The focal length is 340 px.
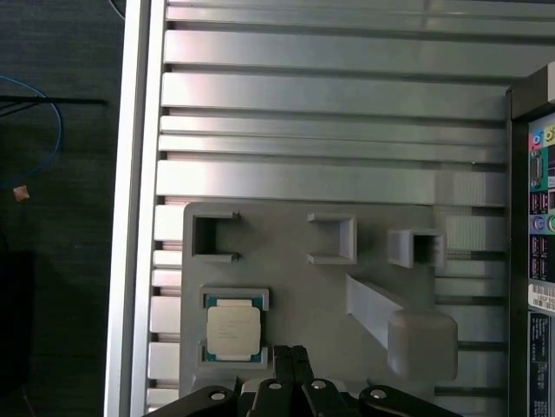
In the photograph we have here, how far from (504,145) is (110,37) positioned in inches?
50.32

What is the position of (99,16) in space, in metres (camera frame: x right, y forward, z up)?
(-0.617, 1.169, 0.678)

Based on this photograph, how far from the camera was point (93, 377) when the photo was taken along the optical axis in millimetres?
1120

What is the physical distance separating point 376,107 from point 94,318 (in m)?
1.164

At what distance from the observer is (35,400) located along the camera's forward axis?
1.124 metres

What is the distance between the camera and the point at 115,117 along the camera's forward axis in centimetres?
115.5

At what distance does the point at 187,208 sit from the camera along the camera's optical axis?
298 millimetres

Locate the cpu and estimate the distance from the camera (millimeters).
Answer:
(232, 328), 276 millimeters

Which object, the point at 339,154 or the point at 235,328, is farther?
the point at 339,154

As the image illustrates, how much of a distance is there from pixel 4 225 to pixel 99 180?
35.1cm

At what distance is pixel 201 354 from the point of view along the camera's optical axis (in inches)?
10.93

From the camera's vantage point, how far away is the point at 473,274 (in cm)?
30.2

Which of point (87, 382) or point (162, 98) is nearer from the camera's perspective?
point (162, 98)

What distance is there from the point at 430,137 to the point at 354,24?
123 millimetres

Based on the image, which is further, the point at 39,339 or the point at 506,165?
the point at 39,339

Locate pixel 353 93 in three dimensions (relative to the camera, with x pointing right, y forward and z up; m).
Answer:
(0.067, 0.306, 0.107)

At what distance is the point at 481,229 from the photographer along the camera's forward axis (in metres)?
0.303

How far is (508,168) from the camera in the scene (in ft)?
0.959
